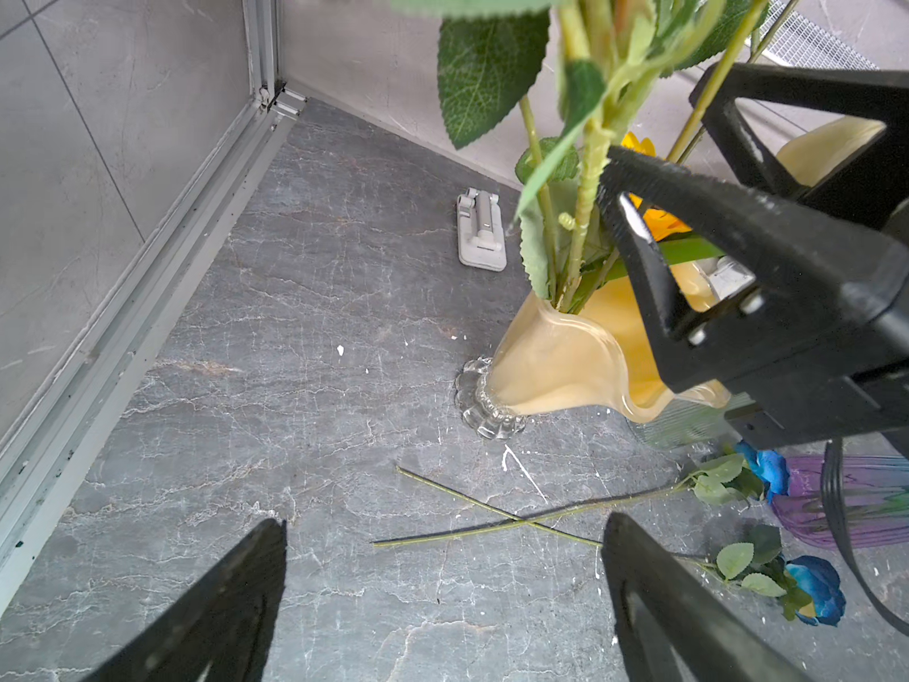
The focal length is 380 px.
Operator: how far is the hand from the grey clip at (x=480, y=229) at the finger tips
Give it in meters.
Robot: about 0.441 meters
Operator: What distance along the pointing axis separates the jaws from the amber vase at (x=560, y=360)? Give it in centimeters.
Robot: about 14.9 centimeters
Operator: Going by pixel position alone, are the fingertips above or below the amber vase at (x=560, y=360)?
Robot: below
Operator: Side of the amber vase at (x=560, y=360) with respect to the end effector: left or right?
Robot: right
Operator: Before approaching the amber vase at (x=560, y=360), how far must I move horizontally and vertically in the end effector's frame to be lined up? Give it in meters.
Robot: right: 0.075 meters; down: 0.042 meters
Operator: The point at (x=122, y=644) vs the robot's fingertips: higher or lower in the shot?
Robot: lower
